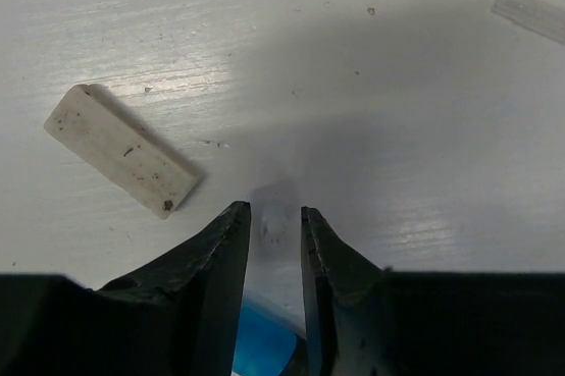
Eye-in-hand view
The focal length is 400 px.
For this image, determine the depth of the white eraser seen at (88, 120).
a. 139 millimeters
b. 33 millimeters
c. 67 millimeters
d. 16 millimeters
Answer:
a. 139 millimeters
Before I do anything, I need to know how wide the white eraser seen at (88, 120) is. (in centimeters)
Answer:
2.2 centimeters
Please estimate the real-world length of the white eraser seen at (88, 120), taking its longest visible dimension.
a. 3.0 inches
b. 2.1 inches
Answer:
b. 2.1 inches
